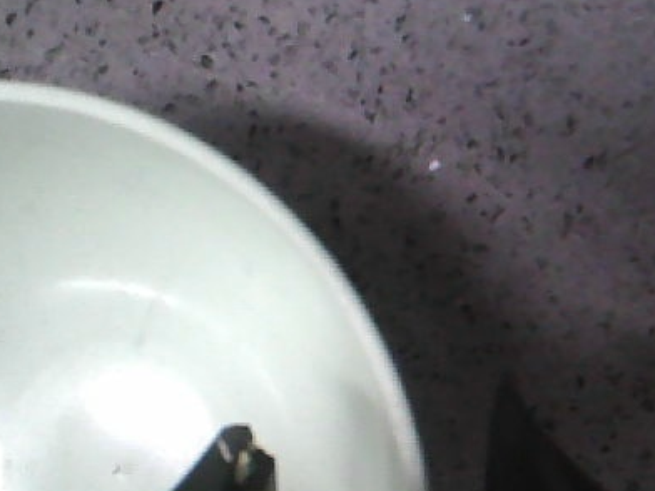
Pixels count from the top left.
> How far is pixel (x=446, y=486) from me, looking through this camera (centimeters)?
15.9cm.
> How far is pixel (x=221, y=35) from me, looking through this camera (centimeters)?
17.3cm.
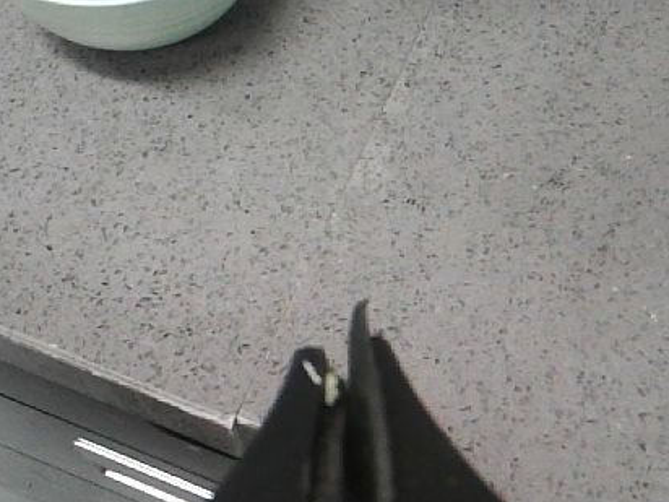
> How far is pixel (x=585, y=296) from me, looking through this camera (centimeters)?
31.6cm.
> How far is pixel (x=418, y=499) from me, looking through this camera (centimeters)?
7.7cm.
